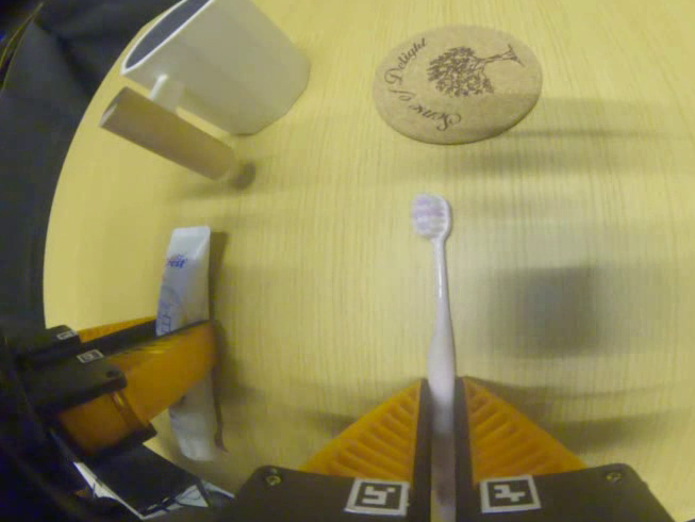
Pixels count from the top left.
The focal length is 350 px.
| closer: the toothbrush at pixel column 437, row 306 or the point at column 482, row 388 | the point at column 482, row 388 |
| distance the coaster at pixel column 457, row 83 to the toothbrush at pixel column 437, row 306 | 12.4 centimeters |
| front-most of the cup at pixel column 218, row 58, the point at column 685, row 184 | the point at column 685, row 184 |
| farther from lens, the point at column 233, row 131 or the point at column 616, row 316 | the point at column 233, row 131 |
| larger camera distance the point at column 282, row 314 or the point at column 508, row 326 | the point at column 282, row 314 |
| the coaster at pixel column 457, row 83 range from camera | 14.5 centimeters |
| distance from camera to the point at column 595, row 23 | 11.6 centimeters |
